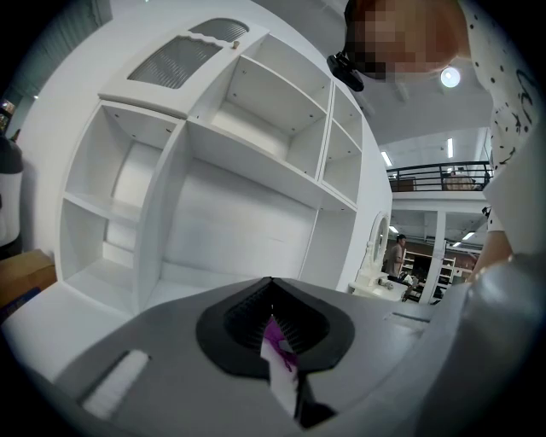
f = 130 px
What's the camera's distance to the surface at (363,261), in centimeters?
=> 115.6
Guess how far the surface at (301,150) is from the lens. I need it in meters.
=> 0.506
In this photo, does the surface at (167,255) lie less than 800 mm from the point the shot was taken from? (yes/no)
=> yes
